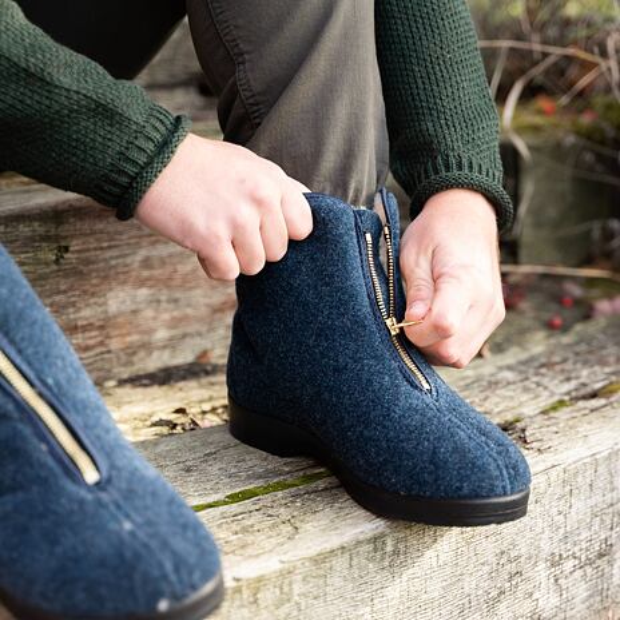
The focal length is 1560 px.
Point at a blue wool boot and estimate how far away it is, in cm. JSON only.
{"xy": [361, 380], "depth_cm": 123.0}
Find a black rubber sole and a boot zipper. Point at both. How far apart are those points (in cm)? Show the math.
Black rubber sole: pixel (370, 493), depth: about 122.9 cm
Boot zipper: pixel (392, 305), depth: about 127.2 cm
Difference in the image plane: about 14.9 cm
Depth difference = 127.2 - 122.9 = 4.3 cm
Total distance = sqrt(difference in the image plane^2 + depth difference^2) = sqrt(14.9^2 + 4.3^2) = 15.5 cm
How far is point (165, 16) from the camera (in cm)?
141.1
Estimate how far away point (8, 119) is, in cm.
113.9
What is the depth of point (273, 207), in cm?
118.5
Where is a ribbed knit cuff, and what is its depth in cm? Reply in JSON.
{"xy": [140, 161], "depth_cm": 116.0}
